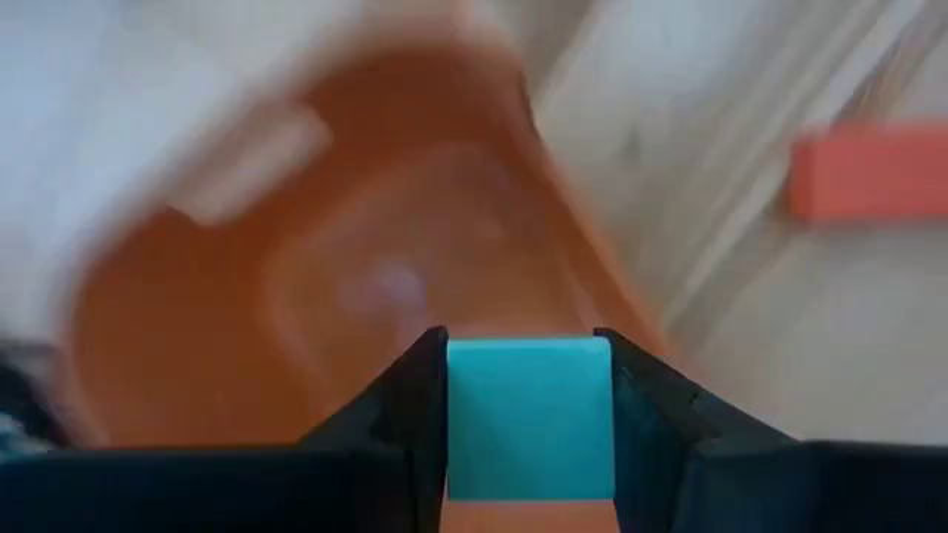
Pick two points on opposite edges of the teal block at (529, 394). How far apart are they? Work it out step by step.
Physical span ≈ 2.9 cm
Edges: (528, 338), (531, 500)
Span in pixels = √((531 − 528)² + (500 − 338)²) = 162 px
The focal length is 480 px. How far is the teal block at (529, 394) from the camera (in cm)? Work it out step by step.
Depth = focal length × physical span ÷ span in pixels = 480 × 2.9 ÷ 162 = 8.6 cm
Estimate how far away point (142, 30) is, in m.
0.187
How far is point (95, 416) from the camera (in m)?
0.219
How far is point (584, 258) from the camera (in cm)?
18.1
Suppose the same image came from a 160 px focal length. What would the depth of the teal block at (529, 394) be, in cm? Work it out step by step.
Depth = focal length × physical span ÷ span in pixels = 160 × 2.9 ÷ 162 = 2.9 cm
